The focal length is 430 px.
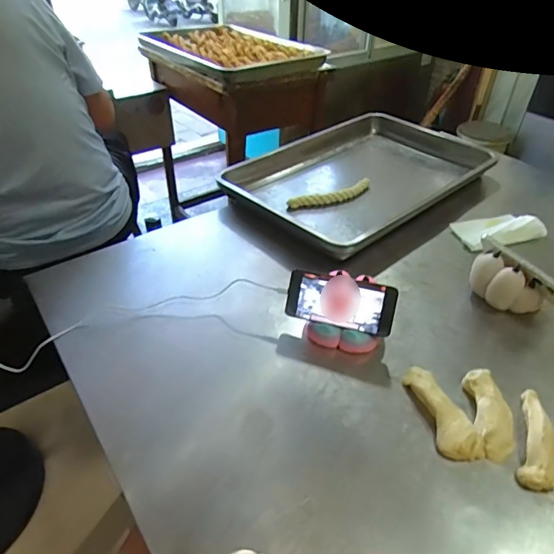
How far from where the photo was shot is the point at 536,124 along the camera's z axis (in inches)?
86.99

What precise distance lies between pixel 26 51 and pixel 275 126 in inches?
29.71

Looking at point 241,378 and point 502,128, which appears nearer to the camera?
point 241,378

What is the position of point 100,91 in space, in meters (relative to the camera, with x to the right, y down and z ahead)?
(-0.421, -0.443, 1.027)

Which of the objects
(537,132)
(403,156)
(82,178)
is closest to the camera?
(82,178)

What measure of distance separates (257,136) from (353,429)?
1069 mm

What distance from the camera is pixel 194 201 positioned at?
2.311 metres

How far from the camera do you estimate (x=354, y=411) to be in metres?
0.579

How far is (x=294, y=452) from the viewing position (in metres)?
0.529

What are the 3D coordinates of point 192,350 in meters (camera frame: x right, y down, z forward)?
(-0.127, 0.110, 0.644)

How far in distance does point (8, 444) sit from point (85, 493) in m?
0.278

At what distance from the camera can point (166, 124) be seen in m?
1.713

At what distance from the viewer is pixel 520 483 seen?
1.661 feet

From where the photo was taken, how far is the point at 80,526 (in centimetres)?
107.9

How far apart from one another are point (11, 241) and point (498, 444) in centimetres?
104.0

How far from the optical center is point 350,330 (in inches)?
25.25

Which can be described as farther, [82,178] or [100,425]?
[82,178]

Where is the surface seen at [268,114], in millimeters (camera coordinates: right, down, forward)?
(-28, -510, 1349)

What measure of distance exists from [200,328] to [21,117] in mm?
599

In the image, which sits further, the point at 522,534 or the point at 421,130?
the point at 421,130

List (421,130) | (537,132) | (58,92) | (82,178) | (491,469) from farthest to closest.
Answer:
(537,132) > (421,130) > (82,178) > (58,92) > (491,469)

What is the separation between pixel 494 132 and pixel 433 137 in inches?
53.67

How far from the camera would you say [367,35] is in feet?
7.953
